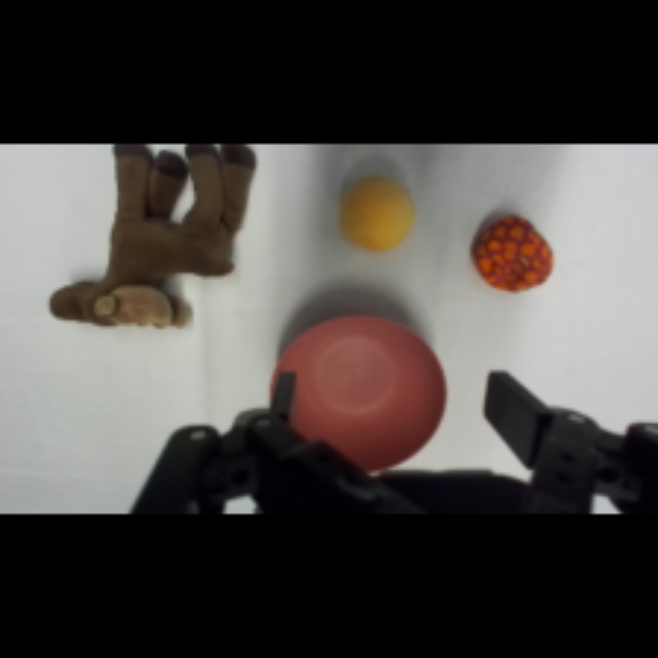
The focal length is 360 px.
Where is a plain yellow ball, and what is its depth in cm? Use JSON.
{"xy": [377, 212], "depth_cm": 30.3}
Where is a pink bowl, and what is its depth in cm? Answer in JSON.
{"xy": [359, 389], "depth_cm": 41.3}
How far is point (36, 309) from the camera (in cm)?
39.4
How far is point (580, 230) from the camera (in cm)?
35.7
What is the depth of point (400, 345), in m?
0.376
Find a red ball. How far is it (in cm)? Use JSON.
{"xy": [512, 254], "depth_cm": 32.2}
